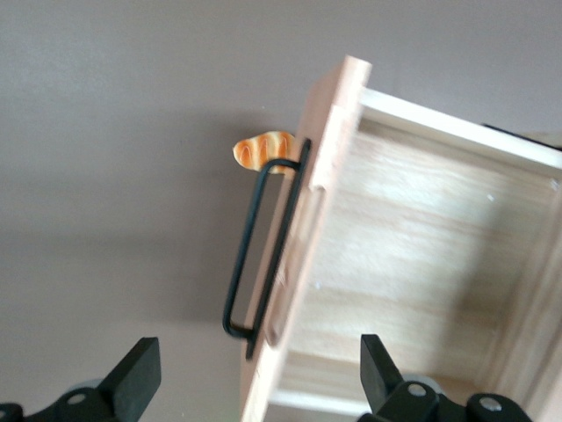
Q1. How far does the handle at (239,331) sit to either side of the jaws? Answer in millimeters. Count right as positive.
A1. -28

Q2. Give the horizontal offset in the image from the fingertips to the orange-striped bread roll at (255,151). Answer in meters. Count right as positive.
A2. -0.028

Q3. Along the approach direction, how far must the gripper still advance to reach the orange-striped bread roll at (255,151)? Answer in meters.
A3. 0.354

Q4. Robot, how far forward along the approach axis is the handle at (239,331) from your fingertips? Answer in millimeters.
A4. 140

